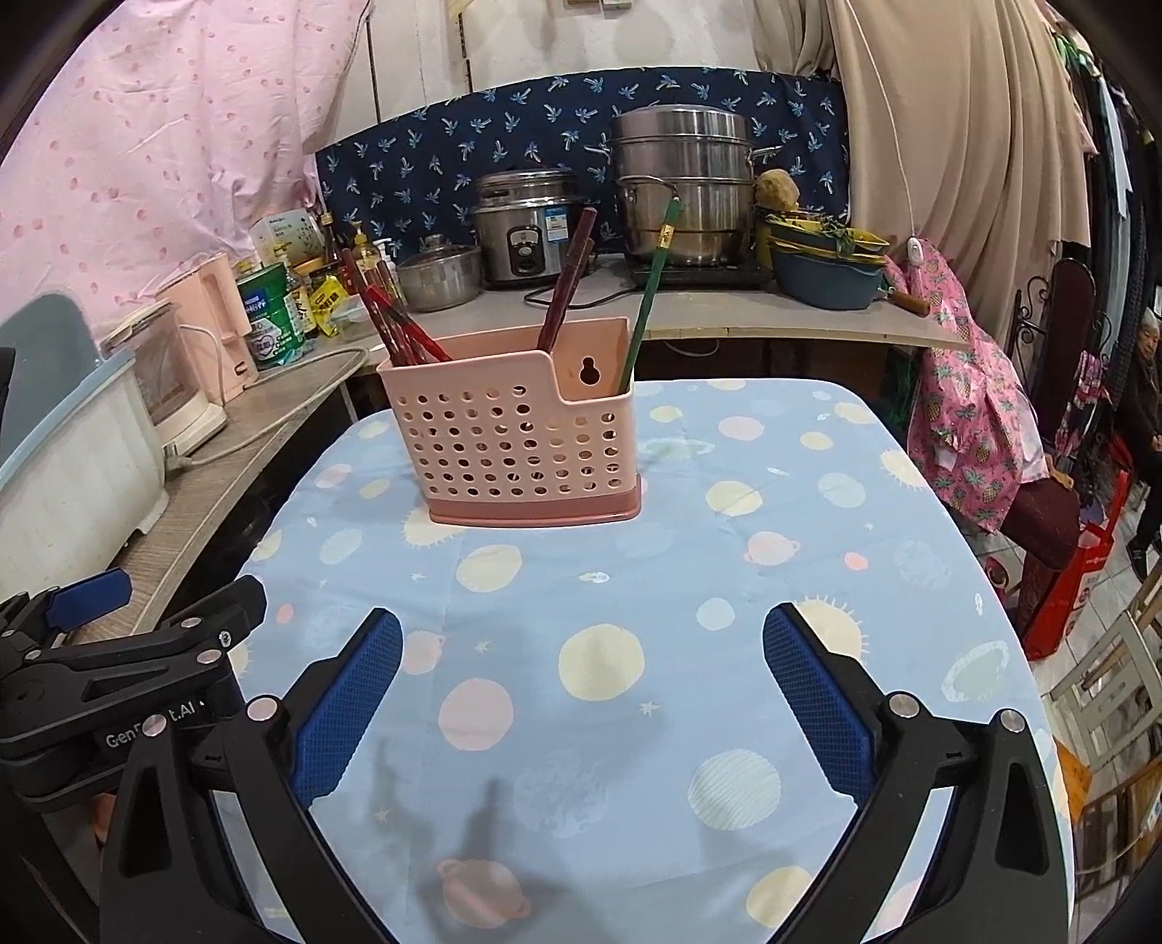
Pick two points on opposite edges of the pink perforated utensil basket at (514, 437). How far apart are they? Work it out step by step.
Real size: about 16.0 cm
Edges: (501, 329), (517, 526)
Size in the image = sqrt((517 - 501)^2 + (526 - 329)^2) = 198 px
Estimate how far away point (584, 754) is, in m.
0.216
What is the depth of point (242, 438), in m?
0.450
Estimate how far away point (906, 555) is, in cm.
28.3
